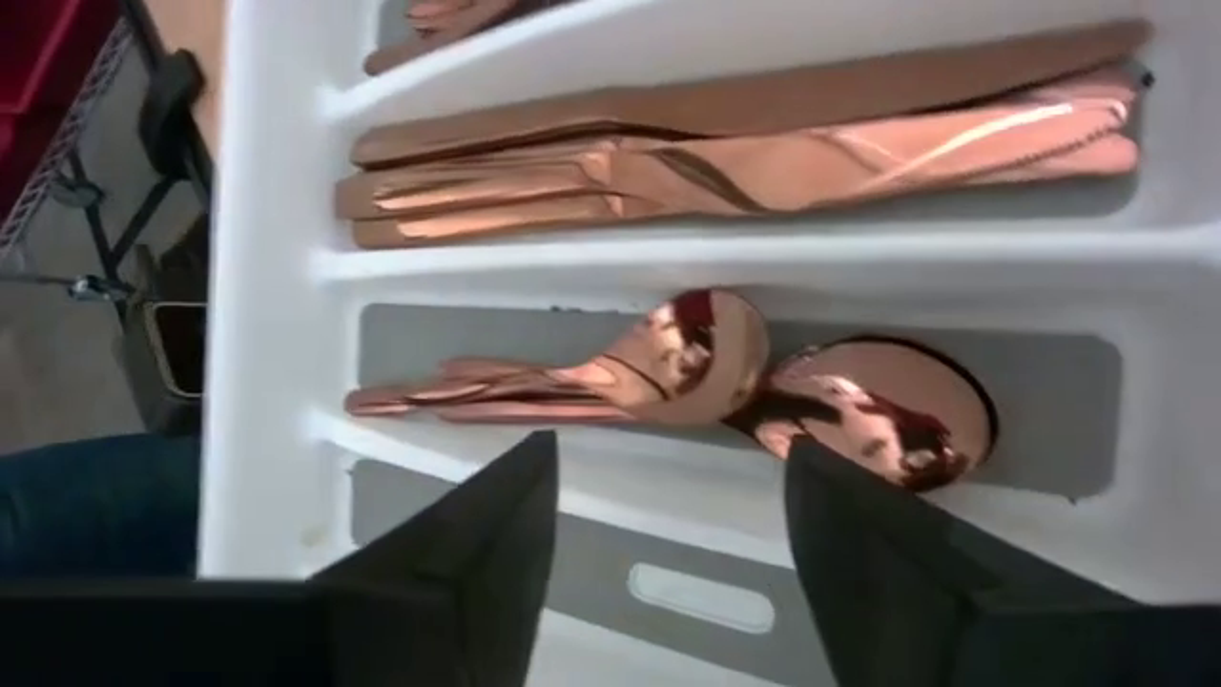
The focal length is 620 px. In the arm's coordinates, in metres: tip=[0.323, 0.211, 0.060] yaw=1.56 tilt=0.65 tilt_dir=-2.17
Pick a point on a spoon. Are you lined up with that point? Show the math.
Spoon: at (676, 373)
Where the gripper would land if lowered vertically: (754, 422)
Offset right in the picture ≈ -0.015 m
Offset up in the picture ≈ 0.012 m
Picture right, in the arm's axes = (cos(yaw), sin(yaw)) = (cos(1.56), sin(1.56)) = (0.011, 1.000)
Picture up, in the arm's axes = (-sin(yaw), cos(yaw)) = (-1.000, 0.011)
Move = offset right × picture right + offset up × picture up = -0.015 × (0.011, 1.000) + 0.012 × (-1.000, 0.011) = (-0.012, -0.015) m
New position = tip + move = (0.323, 0.211) + (-0.012, -0.015) = (0.311, 0.196) m
Distance to move = √((-0.012)² + (-0.015)²) = 0.019 m
Lined up (within 0.02 m)? 0.019 < 0.02, so yes
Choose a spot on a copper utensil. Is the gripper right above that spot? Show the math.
Copper utensil: at (794, 98)
Where the gripper would land if lowered vertically: (754, 422)
Offset right in the picture ≈ 0.006 m
Offset up in the picture ≈ 0.079 m
Picture right, in the arm's axes = (cos(yaw), sin(yaw)) = (cos(1.56), sin(1.56)) = (0.011, 1.000)
Picture up, in the arm's axes = (-sin(yaw), cos(yaw)) = (-1.000, 0.011)
Move = offset right × picture right + offset up × picture up = 0.006 × (0.011, 1.000) + 0.079 × (-1.000, 0.011) = (-0.079, 0.007) m
New position = tip + move = (0.323, 0.211) + (-0.079, 0.007) = (0.244, 0.218) m
Distance to move = √((-0.079)² + 0.007²) = 0.079 m
Lined up (within 0.02 m)? 0.079 ≥ 0.02, so no
